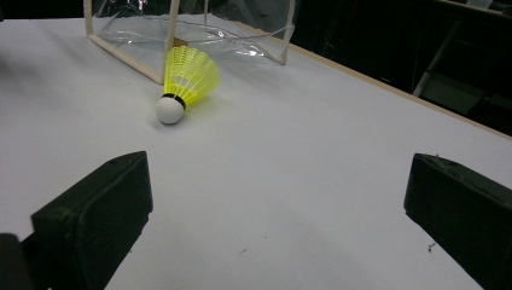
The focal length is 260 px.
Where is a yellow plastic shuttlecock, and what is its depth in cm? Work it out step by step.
Position in the image: (191, 81)
Opposite edges: (165, 82), (210, 91)
Size in pixels = sqrt((210 - 165)^2 + (91 - 82)^2) = 46 px
Actual size: about 4.9 cm
Depth = focal length * actual size / size in pixels = 260 * 4.9 / 46 = 27.7 cm
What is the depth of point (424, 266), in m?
0.182
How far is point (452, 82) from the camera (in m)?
1.367
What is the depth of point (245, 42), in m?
0.477
